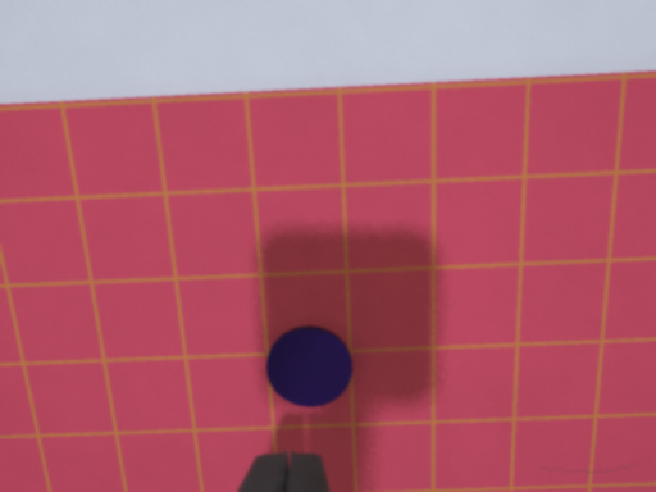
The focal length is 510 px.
(1) Please tell me the depth of the surface at (295, 64) as seen from the camera.
Solution: 12.6 cm
(2) Please tell me the depth of the coin seen at (309, 367) as seen from the camera.
Solution: 14.1 cm
(3) Please tell me the depth of the surface at (297, 224) as seen from the camera.
Solution: 13.3 cm
(4) Please tell me the depth of the surface at (352, 26) as seen from the camera.
Solution: 12.4 cm
